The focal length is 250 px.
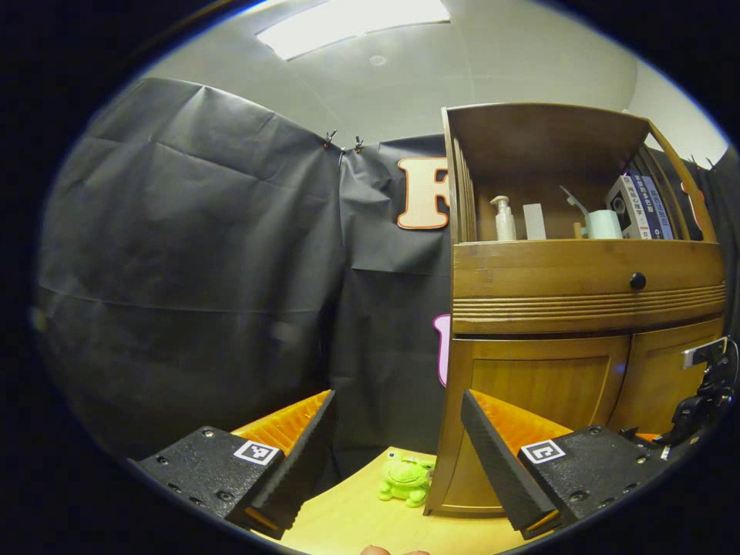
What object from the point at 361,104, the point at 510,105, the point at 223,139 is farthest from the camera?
the point at 361,104

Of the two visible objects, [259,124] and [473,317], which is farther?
[259,124]

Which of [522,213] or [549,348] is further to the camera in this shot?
[522,213]

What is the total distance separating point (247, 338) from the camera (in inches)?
18.85

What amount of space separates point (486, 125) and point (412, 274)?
552 millimetres

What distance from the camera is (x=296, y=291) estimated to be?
597 millimetres

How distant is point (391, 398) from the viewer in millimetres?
698

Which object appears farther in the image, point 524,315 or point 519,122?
point 519,122

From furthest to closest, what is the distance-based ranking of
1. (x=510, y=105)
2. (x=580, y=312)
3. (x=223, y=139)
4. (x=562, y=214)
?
(x=562, y=214) > (x=223, y=139) > (x=510, y=105) > (x=580, y=312)

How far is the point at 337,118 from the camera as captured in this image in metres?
1.995

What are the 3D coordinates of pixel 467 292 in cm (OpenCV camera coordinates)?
(13.9, 2.5, 33.3)

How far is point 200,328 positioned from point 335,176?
75.0 centimetres

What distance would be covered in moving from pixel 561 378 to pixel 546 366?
34mm

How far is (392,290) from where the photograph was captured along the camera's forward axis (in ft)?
2.436

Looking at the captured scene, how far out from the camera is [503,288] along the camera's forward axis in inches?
12.02

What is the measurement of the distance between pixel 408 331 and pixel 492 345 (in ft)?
1.386

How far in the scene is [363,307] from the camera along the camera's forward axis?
72.9 centimetres

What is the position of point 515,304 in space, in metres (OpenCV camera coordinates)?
(0.197, 0.042, 0.292)

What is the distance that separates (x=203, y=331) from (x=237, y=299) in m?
0.112

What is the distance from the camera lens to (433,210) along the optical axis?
0.774m

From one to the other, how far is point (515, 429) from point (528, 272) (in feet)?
0.894

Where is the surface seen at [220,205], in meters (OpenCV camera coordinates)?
(-0.355, -0.188, 0.482)

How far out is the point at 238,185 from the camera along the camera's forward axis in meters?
0.523
